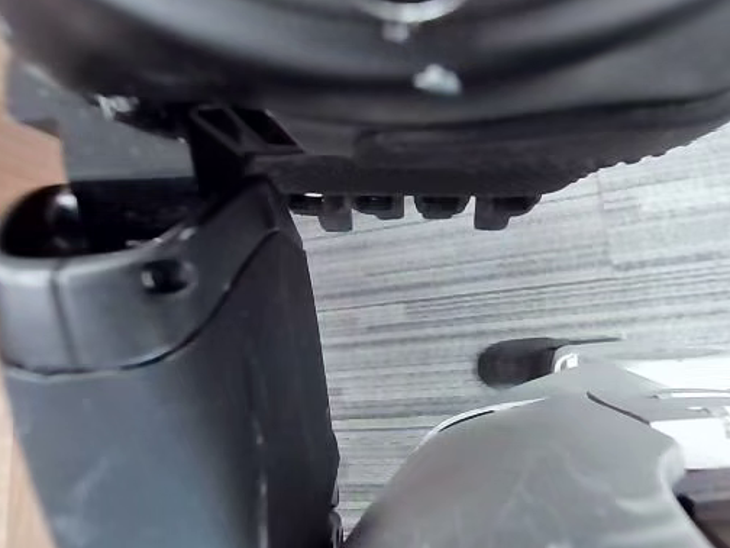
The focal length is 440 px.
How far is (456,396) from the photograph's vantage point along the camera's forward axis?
54.6cm

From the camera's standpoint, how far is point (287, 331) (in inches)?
2.61

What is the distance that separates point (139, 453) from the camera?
51 mm

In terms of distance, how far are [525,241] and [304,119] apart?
540 mm

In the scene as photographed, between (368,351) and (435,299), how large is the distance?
0.386ft

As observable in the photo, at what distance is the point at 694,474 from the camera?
0.07 metres

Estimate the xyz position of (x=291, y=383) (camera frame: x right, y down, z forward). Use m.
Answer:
(-0.011, 0.017, 0.066)

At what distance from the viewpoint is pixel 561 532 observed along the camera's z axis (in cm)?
6.0

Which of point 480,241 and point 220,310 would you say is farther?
point 480,241

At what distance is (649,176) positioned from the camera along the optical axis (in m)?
0.52

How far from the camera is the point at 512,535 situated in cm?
6.1

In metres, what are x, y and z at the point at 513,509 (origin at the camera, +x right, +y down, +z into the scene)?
(0.023, 0.037, 0.066)

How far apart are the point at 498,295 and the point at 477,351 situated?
0.08 meters

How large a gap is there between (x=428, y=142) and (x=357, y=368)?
1.854 ft

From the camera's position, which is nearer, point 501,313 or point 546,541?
point 546,541

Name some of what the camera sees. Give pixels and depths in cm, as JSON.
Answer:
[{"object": "carpet", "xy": [623, 280], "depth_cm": 50.4}]

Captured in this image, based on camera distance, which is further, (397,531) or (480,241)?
(480,241)

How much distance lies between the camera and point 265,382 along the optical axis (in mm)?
60
